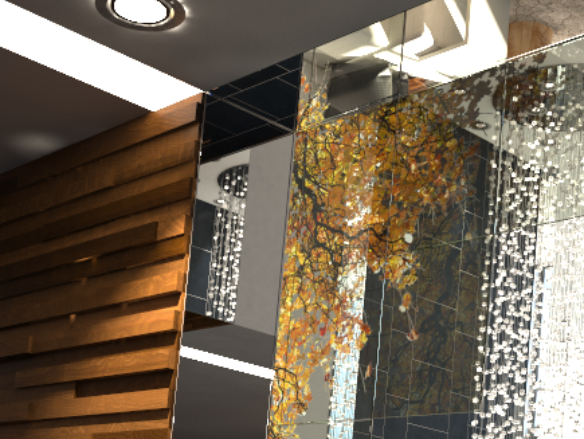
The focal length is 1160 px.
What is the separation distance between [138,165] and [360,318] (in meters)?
1.30

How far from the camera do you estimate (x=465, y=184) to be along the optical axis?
390 centimetres

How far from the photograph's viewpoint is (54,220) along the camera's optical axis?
3.30 m

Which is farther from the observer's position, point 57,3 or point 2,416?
point 2,416

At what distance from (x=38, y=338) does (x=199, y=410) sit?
654 millimetres

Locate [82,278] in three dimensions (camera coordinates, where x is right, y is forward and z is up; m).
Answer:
(-0.56, 3.10, -0.16)

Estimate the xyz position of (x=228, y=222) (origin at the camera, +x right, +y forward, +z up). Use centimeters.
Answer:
(-16, 291, -1)

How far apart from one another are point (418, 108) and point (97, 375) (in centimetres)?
173

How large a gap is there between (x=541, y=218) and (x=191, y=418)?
143 centimetres

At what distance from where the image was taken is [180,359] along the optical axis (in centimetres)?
273

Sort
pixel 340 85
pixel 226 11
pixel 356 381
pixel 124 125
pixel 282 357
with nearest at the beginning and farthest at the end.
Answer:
pixel 226 11 → pixel 340 85 → pixel 124 125 → pixel 356 381 → pixel 282 357

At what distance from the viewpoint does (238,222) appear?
2935mm

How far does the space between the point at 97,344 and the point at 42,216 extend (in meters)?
0.54

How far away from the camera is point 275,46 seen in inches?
106

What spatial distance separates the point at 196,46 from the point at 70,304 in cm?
80

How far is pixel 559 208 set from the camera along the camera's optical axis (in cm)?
360

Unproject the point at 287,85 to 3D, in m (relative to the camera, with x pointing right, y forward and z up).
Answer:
(-0.01, 2.86, 0.31)

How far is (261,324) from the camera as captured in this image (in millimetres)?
2928

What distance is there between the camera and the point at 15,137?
10.9ft

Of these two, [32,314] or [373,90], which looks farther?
[32,314]

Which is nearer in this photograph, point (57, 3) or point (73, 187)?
point (57, 3)

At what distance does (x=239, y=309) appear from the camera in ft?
9.47

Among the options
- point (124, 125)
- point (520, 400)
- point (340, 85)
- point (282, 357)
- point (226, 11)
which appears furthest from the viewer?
point (520, 400)
